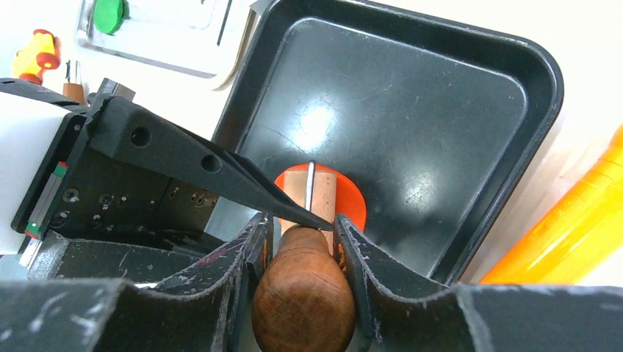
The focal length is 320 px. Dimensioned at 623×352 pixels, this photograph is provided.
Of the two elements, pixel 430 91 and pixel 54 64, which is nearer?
pixel 430 91

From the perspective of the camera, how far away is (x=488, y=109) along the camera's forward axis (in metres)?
0.216

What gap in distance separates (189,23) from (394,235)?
0.333 meters

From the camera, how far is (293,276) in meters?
0.080

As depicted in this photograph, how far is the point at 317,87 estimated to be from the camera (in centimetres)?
28.3

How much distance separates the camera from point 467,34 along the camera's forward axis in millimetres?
204

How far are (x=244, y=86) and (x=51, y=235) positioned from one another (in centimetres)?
21.5

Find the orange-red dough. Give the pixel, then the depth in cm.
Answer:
(354, 199), 24.9 cm

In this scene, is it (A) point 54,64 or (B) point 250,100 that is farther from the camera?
(A) point 54,64

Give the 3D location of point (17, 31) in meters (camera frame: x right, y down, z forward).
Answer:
(-0.570, -0.286, 0.611)

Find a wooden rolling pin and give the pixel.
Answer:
[303,297]

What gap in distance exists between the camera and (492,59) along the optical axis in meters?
0.209

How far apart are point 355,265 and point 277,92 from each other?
244mm

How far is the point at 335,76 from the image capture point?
27.5 cm

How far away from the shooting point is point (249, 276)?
0.079m

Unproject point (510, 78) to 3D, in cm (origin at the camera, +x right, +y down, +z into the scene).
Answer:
(13.3, -6.7, 21.1)

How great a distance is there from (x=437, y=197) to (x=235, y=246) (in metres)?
0.173

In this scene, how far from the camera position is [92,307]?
0.105 feet

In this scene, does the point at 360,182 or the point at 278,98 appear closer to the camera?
the point at 360,182
